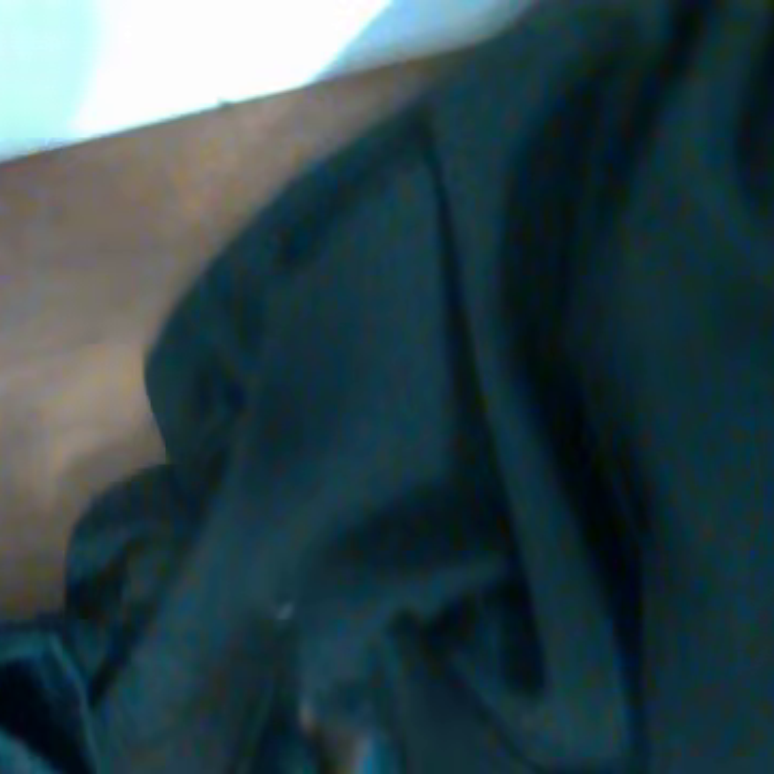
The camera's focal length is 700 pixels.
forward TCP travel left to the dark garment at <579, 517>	4cm
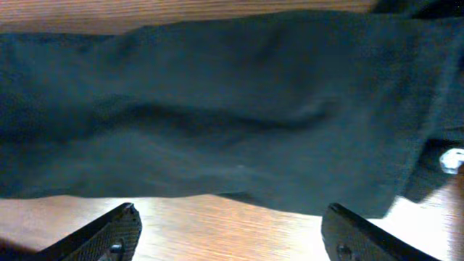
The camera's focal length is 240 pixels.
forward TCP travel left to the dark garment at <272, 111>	6cm
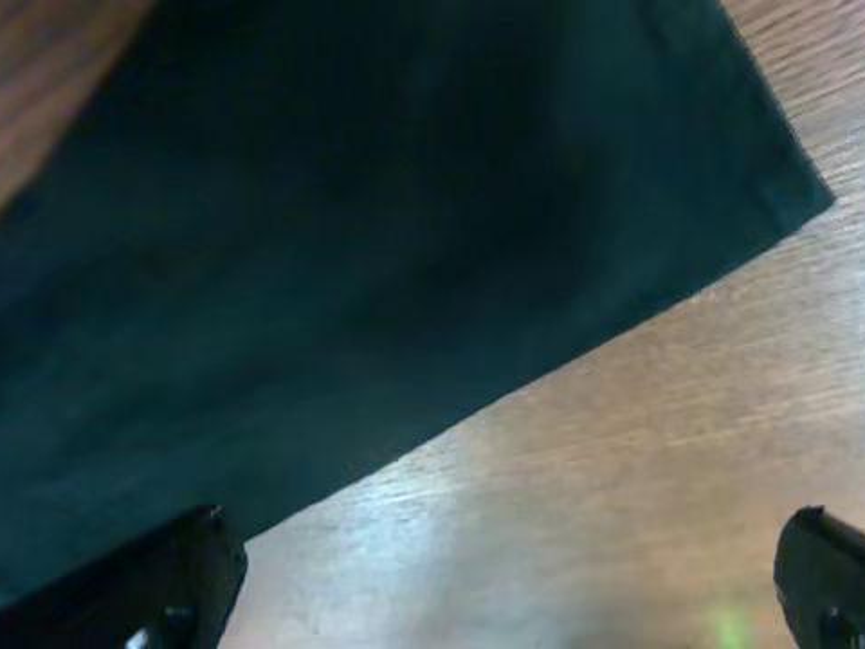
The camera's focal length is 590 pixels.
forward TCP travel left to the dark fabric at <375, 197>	10cm
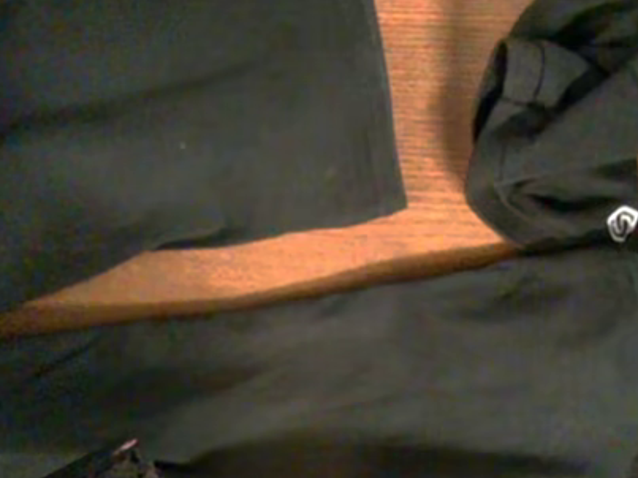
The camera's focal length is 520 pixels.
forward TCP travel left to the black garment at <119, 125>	20cm
